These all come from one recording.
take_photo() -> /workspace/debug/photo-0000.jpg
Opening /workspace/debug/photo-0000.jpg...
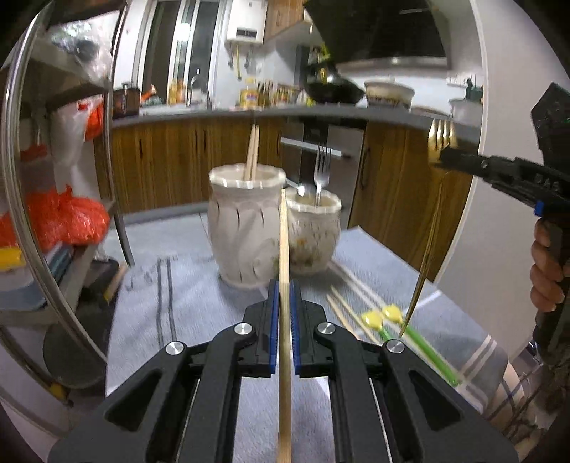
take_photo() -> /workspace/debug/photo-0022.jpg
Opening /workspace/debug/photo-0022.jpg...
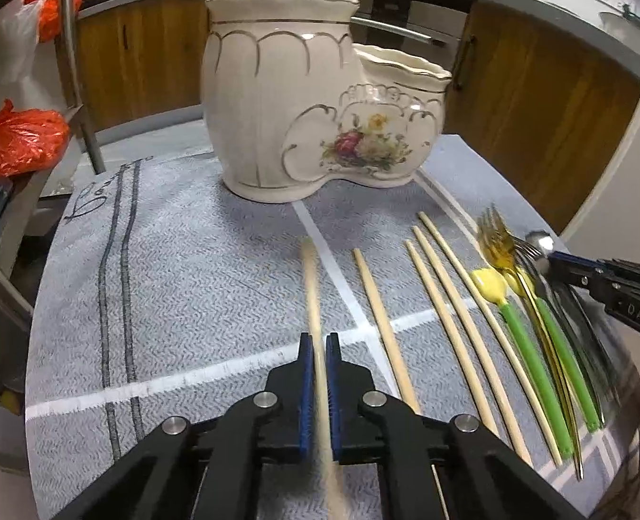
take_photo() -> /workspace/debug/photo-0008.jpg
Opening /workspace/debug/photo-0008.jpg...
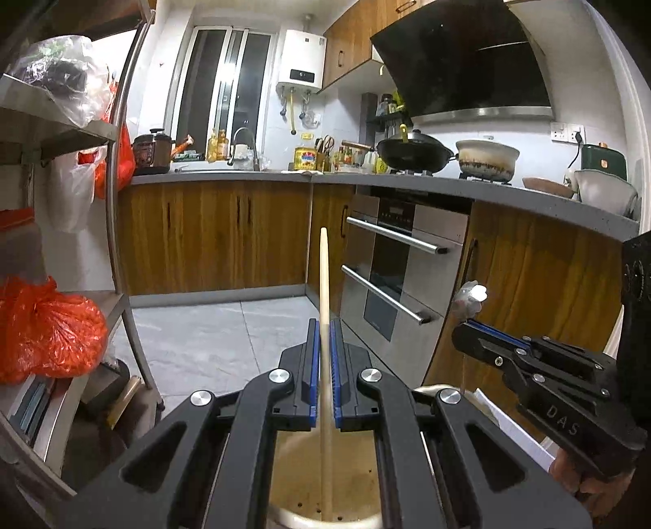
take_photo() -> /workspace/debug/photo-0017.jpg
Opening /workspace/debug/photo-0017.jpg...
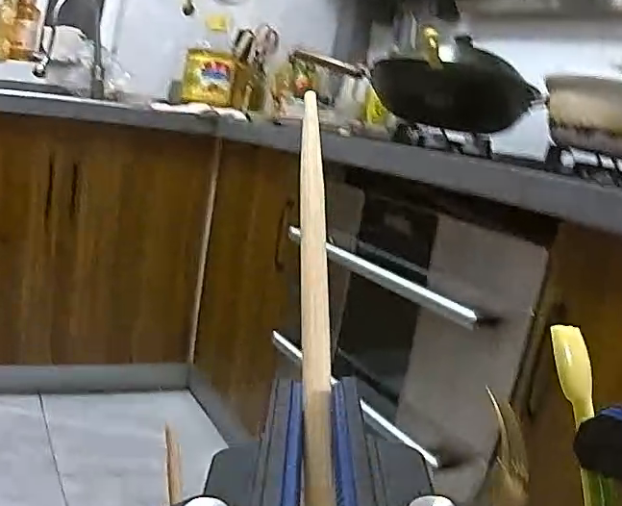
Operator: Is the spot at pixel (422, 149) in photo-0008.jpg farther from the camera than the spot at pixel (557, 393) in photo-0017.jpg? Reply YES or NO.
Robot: YES
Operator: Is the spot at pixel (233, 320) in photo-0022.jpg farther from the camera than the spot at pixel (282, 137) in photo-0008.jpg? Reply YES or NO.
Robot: NO
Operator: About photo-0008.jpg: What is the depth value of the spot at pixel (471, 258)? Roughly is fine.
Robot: approximately 54 centimetres
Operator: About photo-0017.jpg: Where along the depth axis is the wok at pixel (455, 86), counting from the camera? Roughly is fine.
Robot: approximately 109 centimetres
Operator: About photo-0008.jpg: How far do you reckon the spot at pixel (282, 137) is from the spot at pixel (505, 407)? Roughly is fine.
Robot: approximately 207 centimetres
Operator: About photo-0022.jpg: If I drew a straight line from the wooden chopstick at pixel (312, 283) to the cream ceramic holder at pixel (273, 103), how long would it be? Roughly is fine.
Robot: approximately 9 centimetres
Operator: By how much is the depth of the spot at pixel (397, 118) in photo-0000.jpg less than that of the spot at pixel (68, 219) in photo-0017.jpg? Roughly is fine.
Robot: 88 centimetres
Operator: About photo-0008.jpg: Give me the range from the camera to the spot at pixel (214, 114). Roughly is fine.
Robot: approximately 161 centimetres
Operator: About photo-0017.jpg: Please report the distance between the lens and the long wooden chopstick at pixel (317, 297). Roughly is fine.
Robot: approximately 15 centimetres
